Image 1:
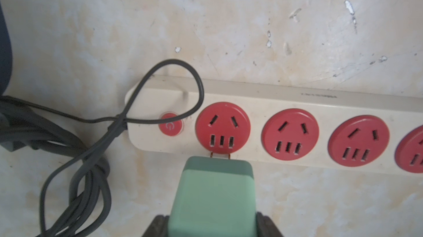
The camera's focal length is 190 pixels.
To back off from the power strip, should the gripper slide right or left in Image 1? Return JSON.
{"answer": "left"}
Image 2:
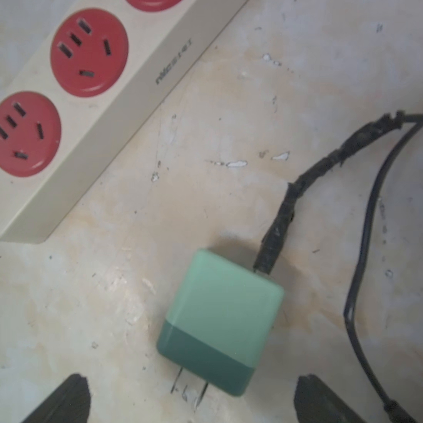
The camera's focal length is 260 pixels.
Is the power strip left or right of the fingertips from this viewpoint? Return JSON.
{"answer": "left"}
